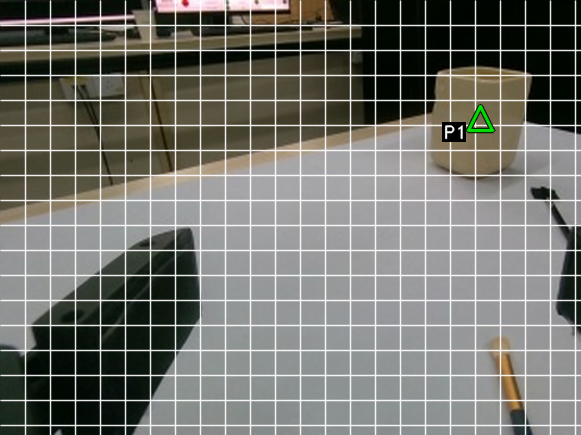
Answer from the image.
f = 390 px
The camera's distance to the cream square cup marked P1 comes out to 16.2 inches.
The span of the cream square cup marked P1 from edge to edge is 3.8 inches.
